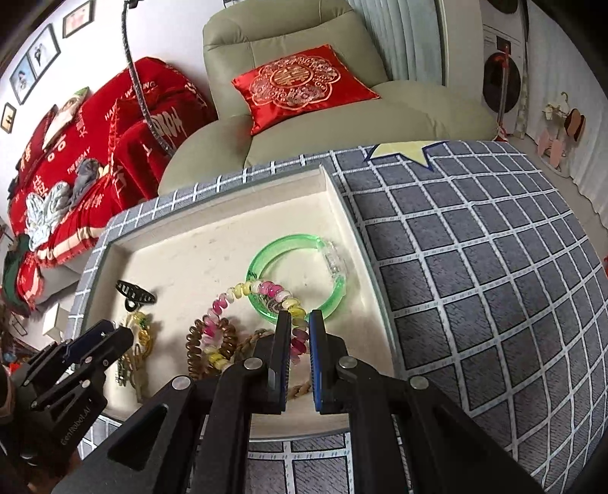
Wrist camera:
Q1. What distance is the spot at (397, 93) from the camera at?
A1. That's 22.0 inches.

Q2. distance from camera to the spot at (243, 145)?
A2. Roughly 22.5 inches from the viewpoint.

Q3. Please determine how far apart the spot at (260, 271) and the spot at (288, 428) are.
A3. They're about 4.7 inches apart.

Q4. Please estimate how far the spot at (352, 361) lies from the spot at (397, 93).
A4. 31.6 inches or so.

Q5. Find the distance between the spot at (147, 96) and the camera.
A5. 27.6 inches, roughly.

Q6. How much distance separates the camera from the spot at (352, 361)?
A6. About 3.1 inches.

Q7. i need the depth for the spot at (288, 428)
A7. It's roughly 4.7 inches from the lens.

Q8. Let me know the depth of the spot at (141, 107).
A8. Roughly 18.9 inches from the viewpoint.

